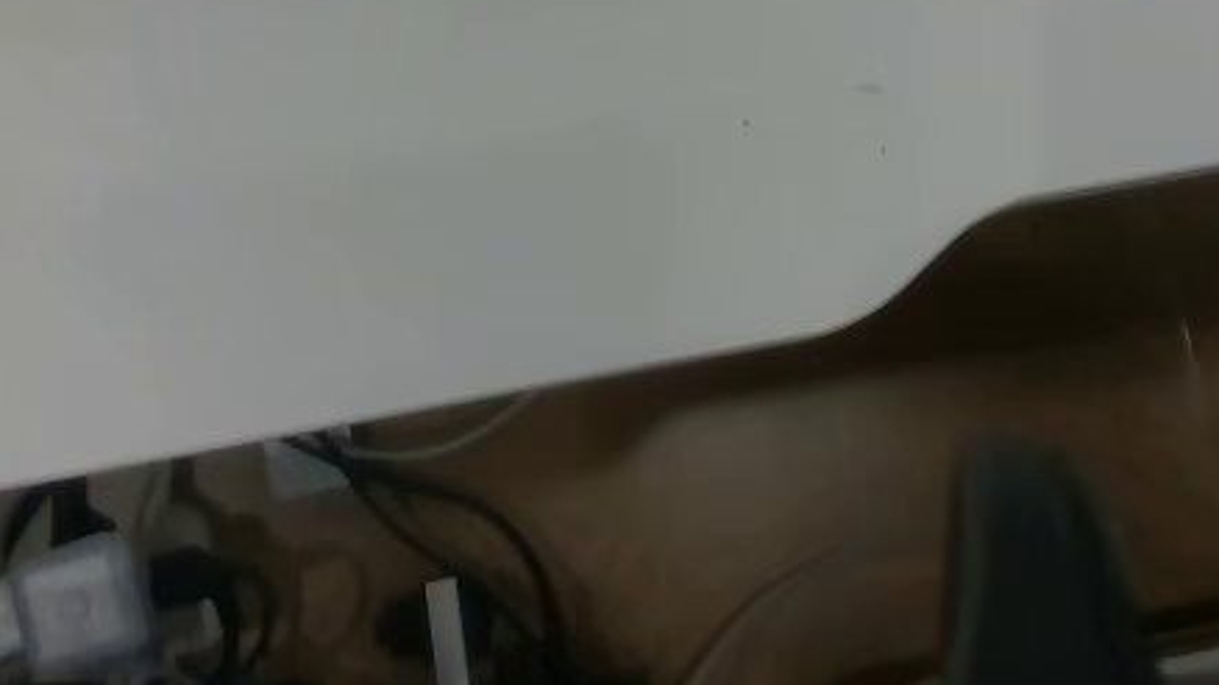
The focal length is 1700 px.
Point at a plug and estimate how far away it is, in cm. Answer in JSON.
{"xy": [57, 613], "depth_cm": 115.2}
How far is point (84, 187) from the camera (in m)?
0.436
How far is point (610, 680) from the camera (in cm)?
120.2
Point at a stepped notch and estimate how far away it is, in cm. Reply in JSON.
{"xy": [914, 279], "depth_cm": 44.2}
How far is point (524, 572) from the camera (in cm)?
121.5
